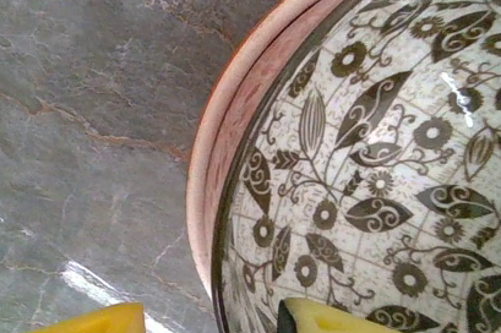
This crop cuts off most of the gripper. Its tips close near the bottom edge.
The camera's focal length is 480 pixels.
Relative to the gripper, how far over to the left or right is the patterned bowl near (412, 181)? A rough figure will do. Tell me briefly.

It's 7 cm right.

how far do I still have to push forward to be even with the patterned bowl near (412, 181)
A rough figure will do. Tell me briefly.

Around 7 cm forward.

